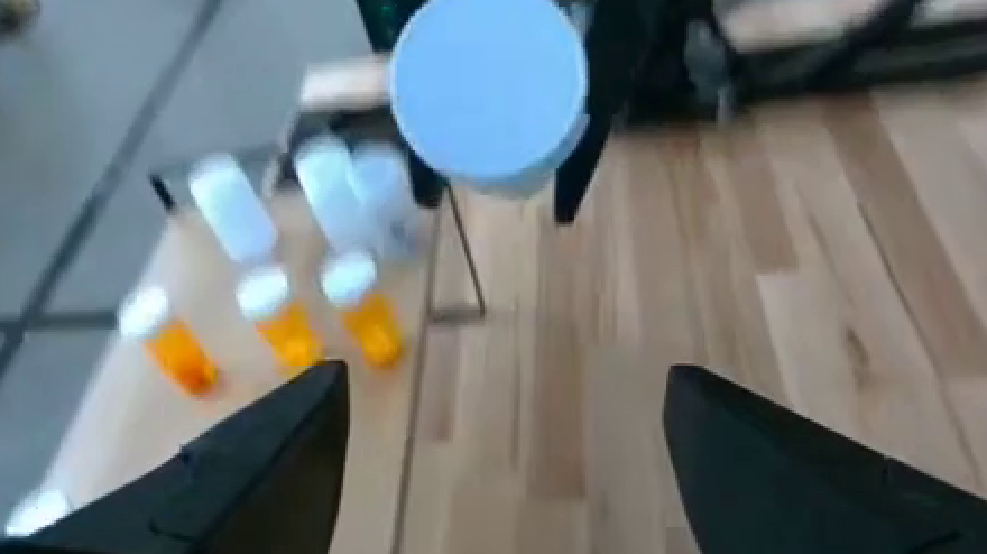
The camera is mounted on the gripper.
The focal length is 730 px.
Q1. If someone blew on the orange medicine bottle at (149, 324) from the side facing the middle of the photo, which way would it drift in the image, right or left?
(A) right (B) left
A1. B

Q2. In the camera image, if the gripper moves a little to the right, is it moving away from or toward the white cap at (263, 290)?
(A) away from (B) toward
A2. A

